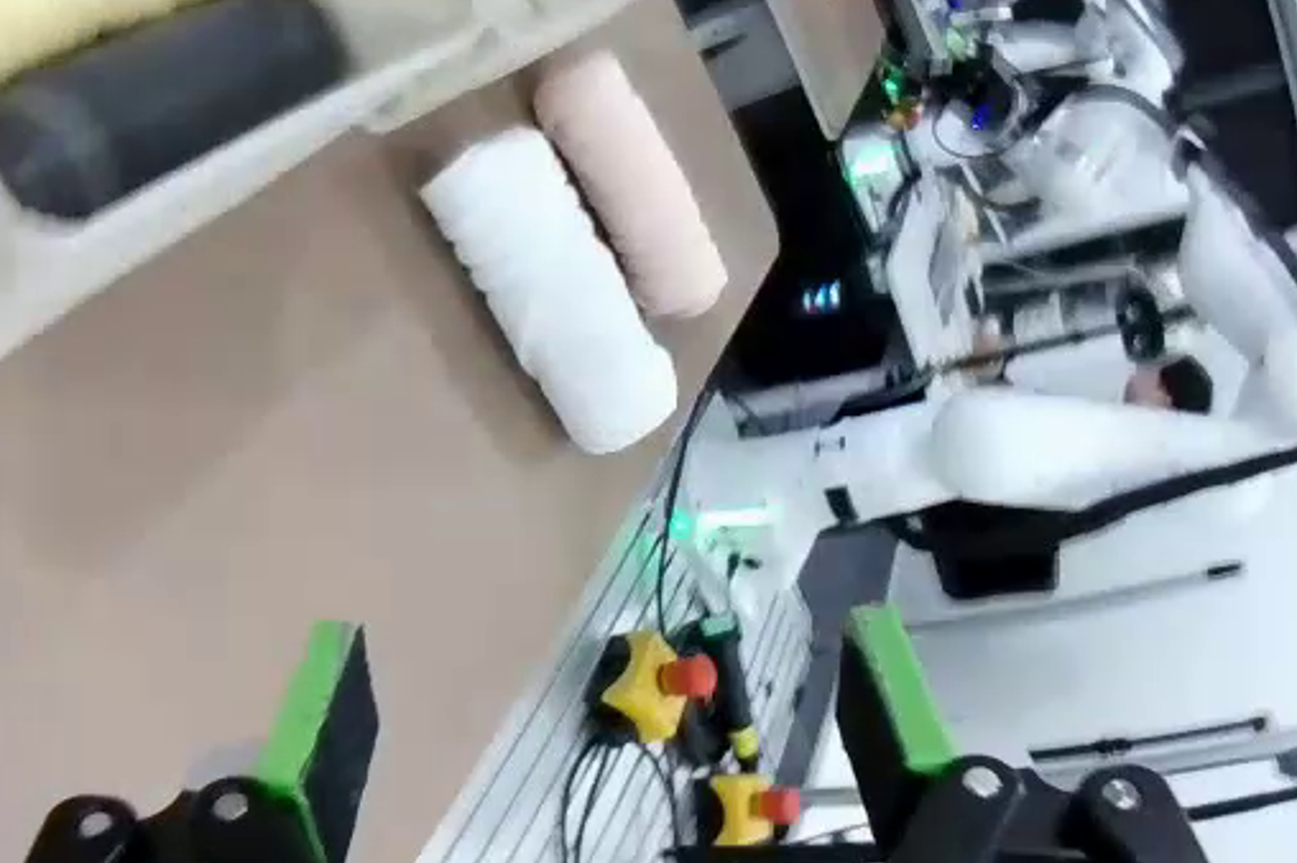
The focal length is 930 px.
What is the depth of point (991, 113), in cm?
98.6
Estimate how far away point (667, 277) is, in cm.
70.0
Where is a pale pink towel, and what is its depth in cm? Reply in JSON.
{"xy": [591, 113], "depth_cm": 64.7}
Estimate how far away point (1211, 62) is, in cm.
321.4
